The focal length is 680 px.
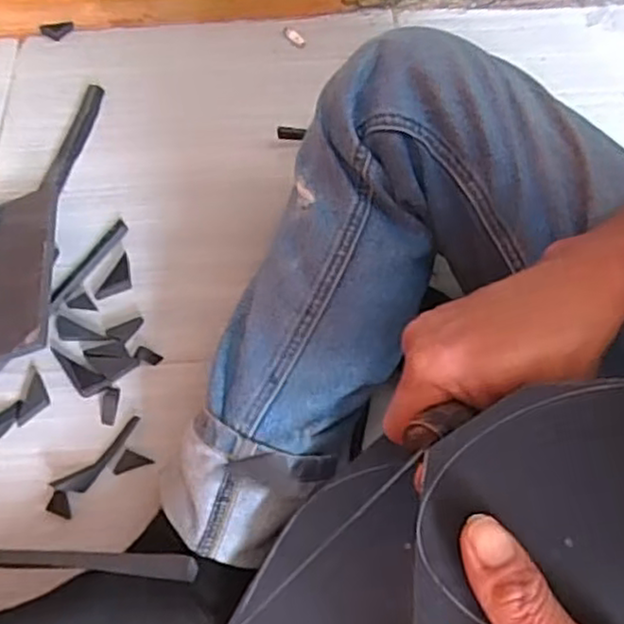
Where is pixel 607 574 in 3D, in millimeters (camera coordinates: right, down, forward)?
(105, 93, 244)

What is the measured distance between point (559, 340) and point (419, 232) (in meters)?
0.188

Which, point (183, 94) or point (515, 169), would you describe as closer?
point (515, 169)

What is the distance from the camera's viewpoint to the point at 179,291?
0.579 m

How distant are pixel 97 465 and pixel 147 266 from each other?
0.569 feet

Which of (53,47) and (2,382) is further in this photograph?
(53,47)

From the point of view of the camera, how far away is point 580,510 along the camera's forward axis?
0.252m

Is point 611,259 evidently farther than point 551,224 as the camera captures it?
No

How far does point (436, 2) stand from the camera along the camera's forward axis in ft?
2.356

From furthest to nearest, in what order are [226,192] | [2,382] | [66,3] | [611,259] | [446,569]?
[66,3] → [226,192] → [2,382] → [611,259] → [446,569]

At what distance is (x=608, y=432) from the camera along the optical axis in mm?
258

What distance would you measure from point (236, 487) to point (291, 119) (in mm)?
373

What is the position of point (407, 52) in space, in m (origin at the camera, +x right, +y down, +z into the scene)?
(0.061, -0.167, 0.429)

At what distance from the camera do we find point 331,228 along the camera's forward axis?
44.7 cm

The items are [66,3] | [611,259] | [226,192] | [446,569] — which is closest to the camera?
[446,569]

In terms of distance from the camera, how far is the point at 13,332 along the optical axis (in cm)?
51.4

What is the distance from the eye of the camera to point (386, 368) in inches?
18.34

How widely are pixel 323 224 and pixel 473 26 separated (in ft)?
1.296

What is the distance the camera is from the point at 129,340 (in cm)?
55.8

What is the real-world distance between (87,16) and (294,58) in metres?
0.224

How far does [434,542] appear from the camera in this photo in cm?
25.4

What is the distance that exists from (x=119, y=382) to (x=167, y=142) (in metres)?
0.246

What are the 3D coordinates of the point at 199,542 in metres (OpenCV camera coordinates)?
(-0.069, 0.142, 0.426)
